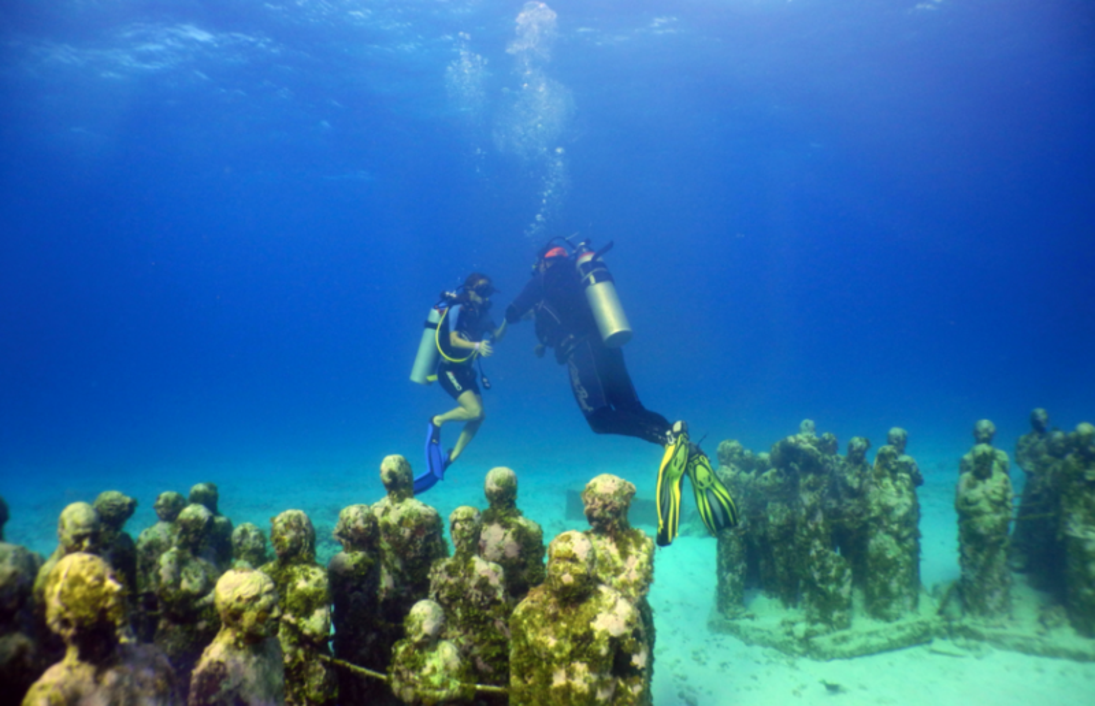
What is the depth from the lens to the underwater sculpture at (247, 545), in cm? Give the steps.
Edges: (249, 522), (249, 567)
True size parallel to the image plane: about 31.0 cm
Size in pixels = 567 - 522 = 45 px
Focal length: about 480 px
Distance from the camera = focal length * true size / size in pixels = 480 * 31.0 / 45 = 330.7 cm
